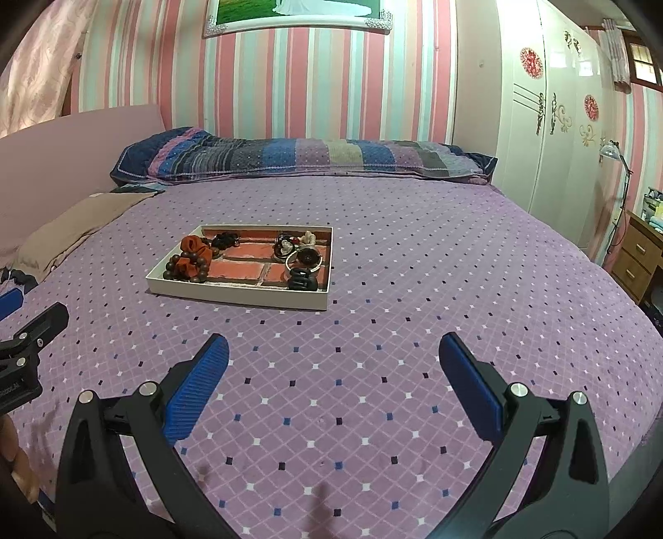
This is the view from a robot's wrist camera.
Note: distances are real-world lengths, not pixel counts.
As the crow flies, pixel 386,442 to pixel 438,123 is 205 cm.
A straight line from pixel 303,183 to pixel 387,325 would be 84 cm long.
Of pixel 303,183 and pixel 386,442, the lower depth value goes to pixel 386,442.
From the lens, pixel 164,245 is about 56 cm away.
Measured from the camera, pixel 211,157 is 115 cm away.
